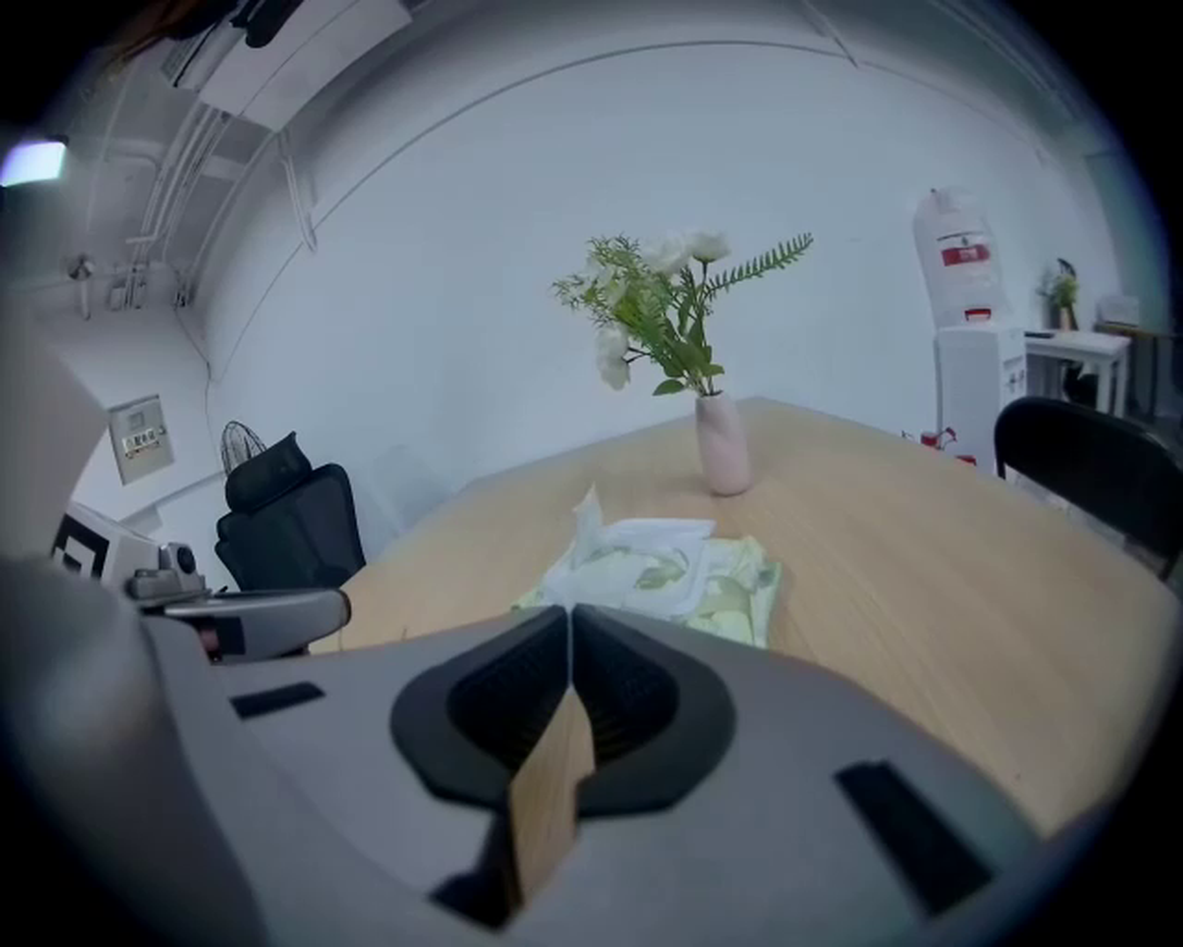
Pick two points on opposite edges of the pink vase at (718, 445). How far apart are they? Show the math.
Real span ≈ 5.9 cm
Edge pixels: (698, 449), (748, 441)
Span in the image = √((748 − 698)² + (449 − 441)²) = 51 px
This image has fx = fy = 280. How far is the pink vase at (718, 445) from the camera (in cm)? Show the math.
Distance = focal length × real span ÷ span in the image = 280 × 5.9 ÷ 51 = 32.4 cm
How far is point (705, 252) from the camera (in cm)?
17.0
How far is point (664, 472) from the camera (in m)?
0.46
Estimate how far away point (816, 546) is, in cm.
19.3
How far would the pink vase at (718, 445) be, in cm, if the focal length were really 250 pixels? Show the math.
Distance = focal length × real span ÷ span in the image = 250 × 5.9 ÷ 51 = 28.9 cm
